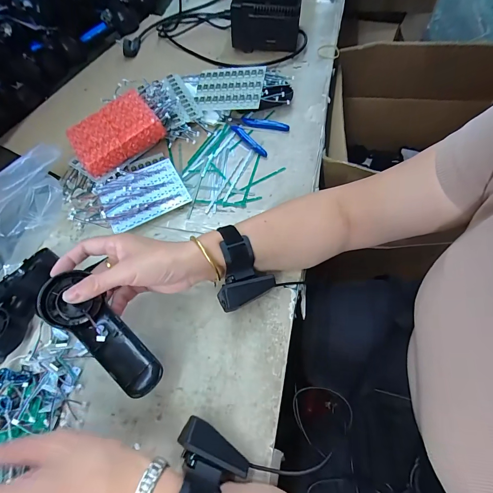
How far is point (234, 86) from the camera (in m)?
0.55
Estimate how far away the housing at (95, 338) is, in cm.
31.4
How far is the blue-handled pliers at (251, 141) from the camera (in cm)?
53.3
